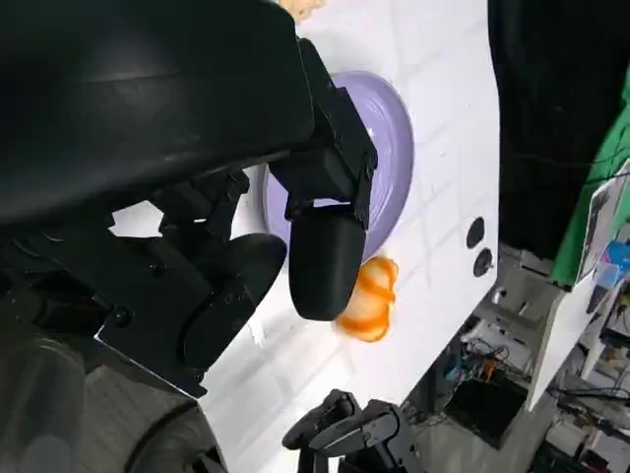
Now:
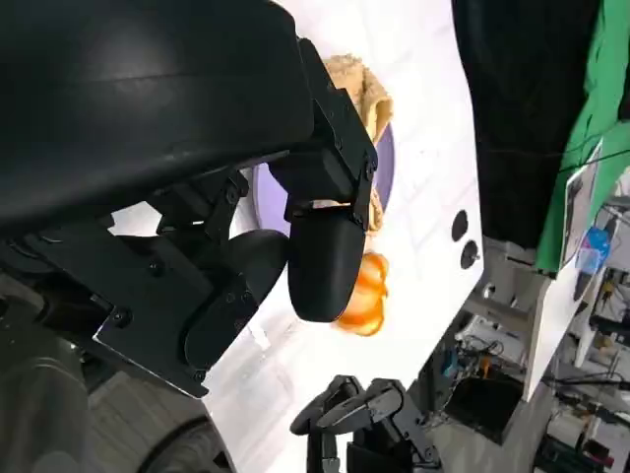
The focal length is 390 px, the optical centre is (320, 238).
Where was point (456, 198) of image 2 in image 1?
[474, 205]
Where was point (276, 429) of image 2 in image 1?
[271, 427]
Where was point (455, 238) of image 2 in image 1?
[469, 246]
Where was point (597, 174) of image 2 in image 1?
[624, 189]
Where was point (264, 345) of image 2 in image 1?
[264, 345]
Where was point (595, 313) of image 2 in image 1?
[607, 326]
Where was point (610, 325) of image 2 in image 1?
[622, 340]
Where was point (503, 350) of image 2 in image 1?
[508, 355]
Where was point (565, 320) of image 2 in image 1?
[576, 333]
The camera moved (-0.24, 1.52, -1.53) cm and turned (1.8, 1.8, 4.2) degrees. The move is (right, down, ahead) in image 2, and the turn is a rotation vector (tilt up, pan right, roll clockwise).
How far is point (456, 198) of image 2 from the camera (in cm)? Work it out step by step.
In image 1: (474, 205)
Lens distortion: small
Corrected for the turn = (474, 205) rotated by (-1.8, -1.8, -4.2) degrees = (457, 207)
Disparity in y = 207 − 198 = 9 px, too small to triangulate
Depth ≈ 65.3 cm
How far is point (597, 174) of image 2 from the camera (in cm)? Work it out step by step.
In image 1: (624, 189)
Lens distortion: small
Corrected for the turn = (624, 189) rotated by (-1.8, -1.8, -4.2) degrees = (600, 181)
Disparity in y = 181 − 174 = 7 px, too small to triangulate
Depth ≈ 94.6 cm
